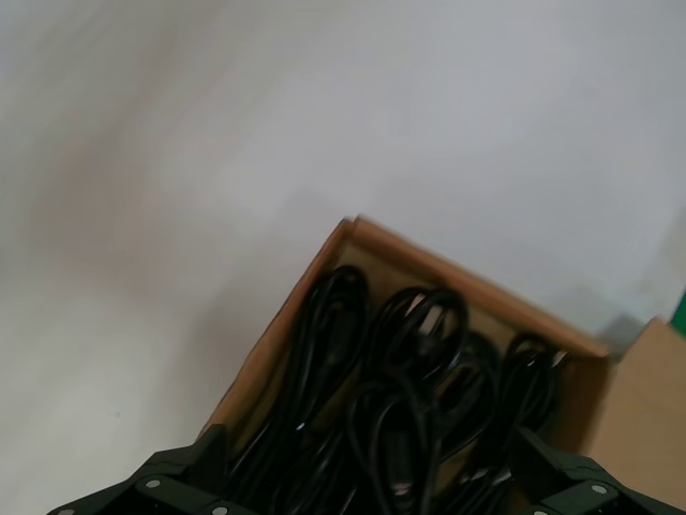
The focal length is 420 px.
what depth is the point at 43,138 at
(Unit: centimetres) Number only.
29.0
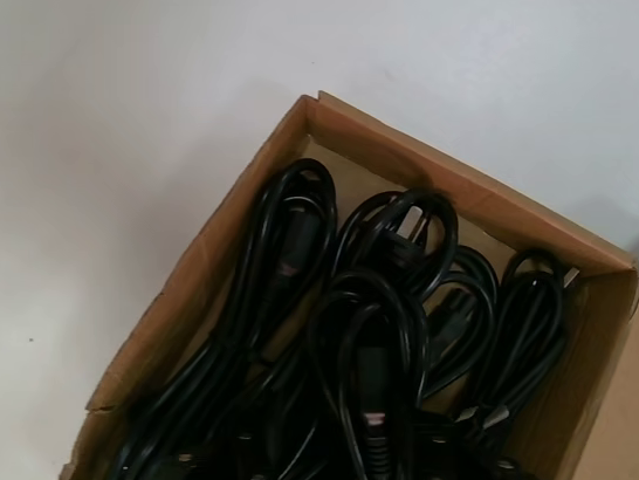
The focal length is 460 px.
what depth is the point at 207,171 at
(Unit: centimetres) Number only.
26.6
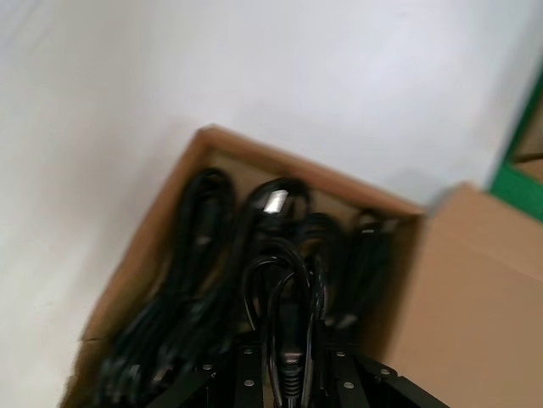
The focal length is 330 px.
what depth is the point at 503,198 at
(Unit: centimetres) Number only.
30.4
